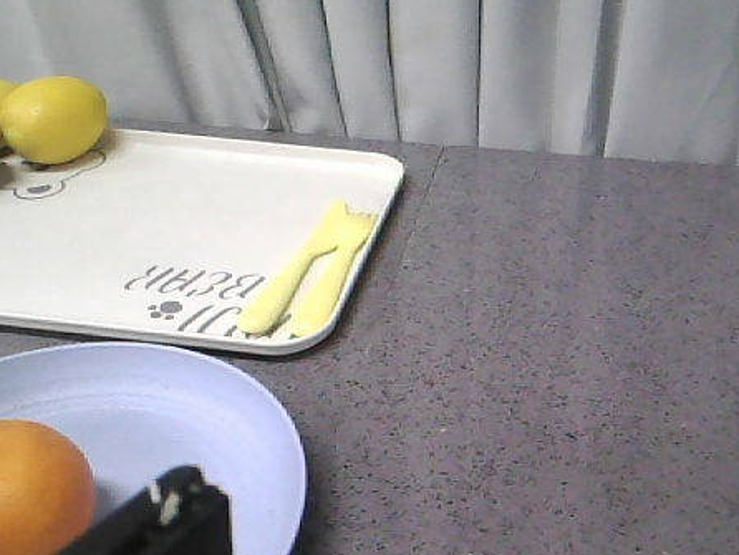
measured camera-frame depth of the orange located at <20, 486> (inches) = 12
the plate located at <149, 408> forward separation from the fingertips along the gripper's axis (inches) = 11
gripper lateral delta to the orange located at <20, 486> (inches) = 7 to the left
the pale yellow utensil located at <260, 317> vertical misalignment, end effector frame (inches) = 5 down
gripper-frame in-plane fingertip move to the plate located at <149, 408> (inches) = 7 to the left, 5 down
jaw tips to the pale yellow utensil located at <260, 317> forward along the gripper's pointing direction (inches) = 14
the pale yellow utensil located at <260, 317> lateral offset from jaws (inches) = 5 to the left
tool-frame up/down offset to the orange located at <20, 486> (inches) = 4 down
